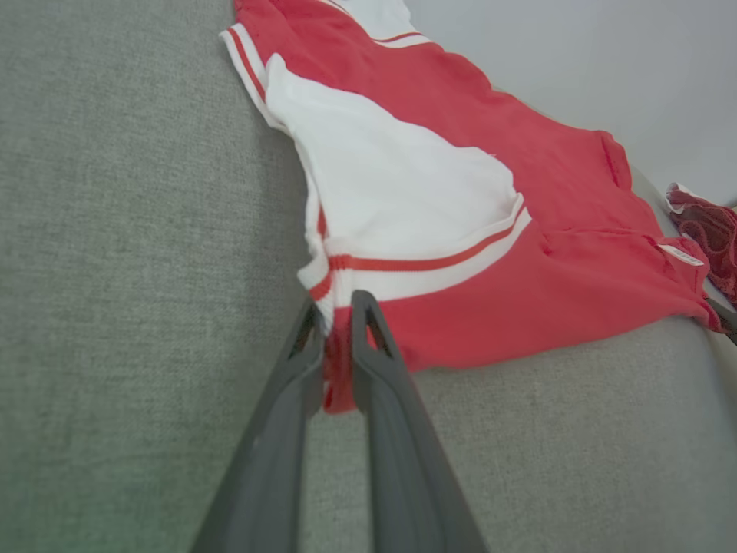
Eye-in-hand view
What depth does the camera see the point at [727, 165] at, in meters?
roughly 0.821 meters
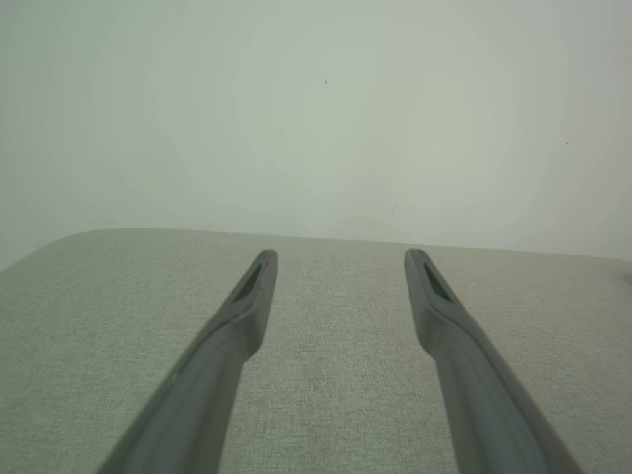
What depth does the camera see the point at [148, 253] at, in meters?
roughly 0.405 meters
